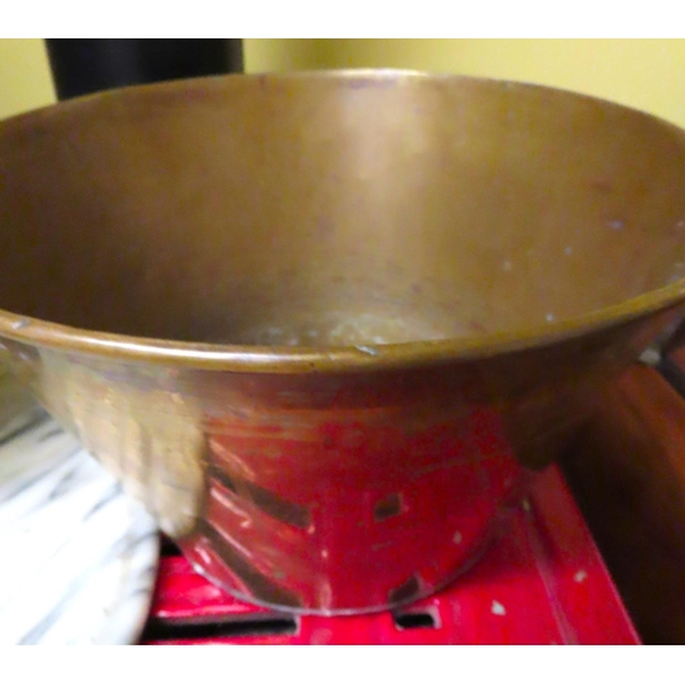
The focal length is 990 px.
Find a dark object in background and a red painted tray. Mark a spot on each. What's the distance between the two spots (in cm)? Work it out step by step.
Dark object in background: at (136, 60), depth ≈ 52.6 cm
Red painted tray: at (470, 611), depth ≈ 43.0 cm
Gap in the image plane ≈ 31.3 cm
Depth gap = 52.6 − 43.0 = 9.6 cm
Total distance = √(gap in the image plane² + depth gap²) = √(31.3² + 9.6²) = 32.7 cm
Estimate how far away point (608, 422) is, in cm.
51.9
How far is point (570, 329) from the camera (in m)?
0.305
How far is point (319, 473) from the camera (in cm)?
34.3
